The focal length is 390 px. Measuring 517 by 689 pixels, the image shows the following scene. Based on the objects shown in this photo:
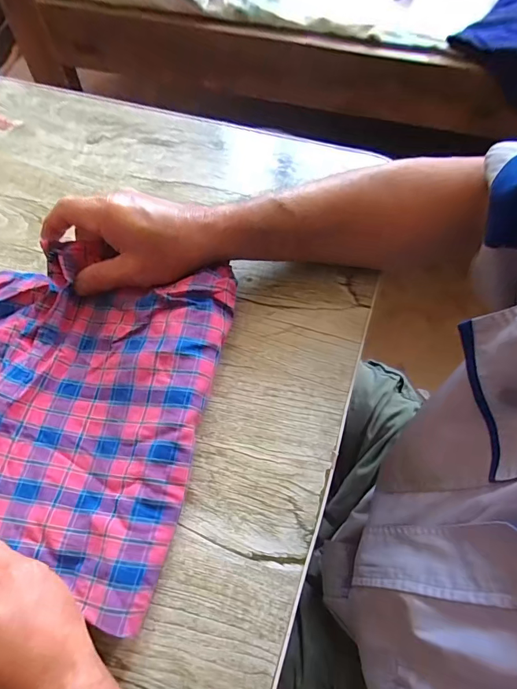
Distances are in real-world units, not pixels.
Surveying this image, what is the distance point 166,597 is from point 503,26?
3.495 ft

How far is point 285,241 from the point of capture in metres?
0.343

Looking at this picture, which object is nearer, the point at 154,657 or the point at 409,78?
the point at 154,657

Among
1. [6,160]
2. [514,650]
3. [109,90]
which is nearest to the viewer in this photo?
[514,650]

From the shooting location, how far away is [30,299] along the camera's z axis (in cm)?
36.2

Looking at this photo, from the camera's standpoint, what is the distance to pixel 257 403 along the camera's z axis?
327mm

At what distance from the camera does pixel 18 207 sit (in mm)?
441

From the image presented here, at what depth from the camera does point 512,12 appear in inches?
34.31

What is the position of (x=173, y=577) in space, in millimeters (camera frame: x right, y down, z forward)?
(-62, 171, 258)

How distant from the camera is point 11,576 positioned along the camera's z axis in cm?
21.2

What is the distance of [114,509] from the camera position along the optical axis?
25.9 centimetres

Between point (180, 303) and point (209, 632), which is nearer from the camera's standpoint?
point (209, 632)

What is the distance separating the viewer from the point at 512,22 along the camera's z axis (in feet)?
2.746

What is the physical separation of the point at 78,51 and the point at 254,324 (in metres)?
0.996

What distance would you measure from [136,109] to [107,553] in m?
0.491

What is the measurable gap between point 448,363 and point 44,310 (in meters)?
1.021

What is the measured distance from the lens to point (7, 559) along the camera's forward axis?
0.222 m

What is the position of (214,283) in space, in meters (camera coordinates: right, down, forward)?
(-0.036, -0.044, 0.335)

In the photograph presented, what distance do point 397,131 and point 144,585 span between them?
103.5 cm

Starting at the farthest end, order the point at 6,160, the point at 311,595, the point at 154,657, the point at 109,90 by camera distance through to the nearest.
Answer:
the point at 109,90
the point at 6,160
the point at 311,595
the point at 154,657

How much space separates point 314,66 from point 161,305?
81.6 centimetres

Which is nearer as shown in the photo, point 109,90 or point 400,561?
point 400,561

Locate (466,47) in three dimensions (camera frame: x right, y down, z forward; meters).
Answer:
(0.377, -0.520, 0.834)
